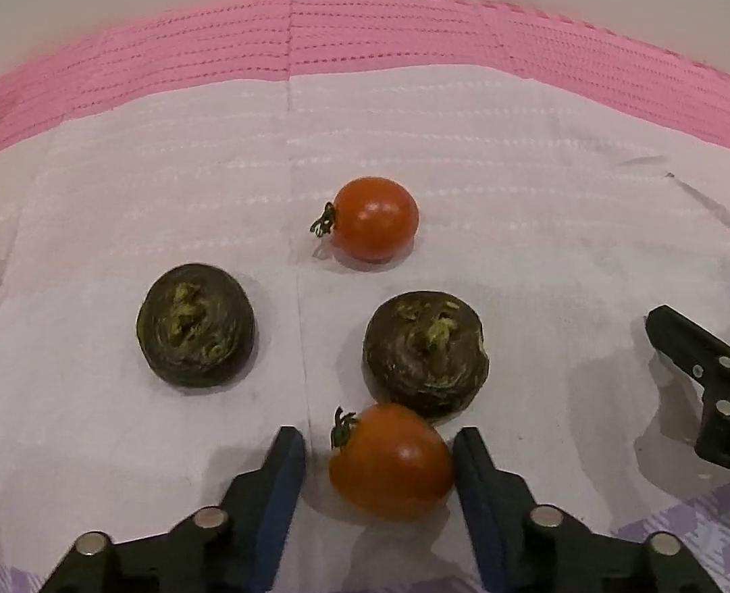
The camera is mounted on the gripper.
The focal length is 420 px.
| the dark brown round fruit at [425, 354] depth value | 0.12m |
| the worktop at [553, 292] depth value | 0.16m |
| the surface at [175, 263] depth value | 0.15m |
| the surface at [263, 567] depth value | 0.07m |
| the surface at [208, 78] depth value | 0.22m |
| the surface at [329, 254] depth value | 0.16m |
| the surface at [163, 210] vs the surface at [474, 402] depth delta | 0.03m |
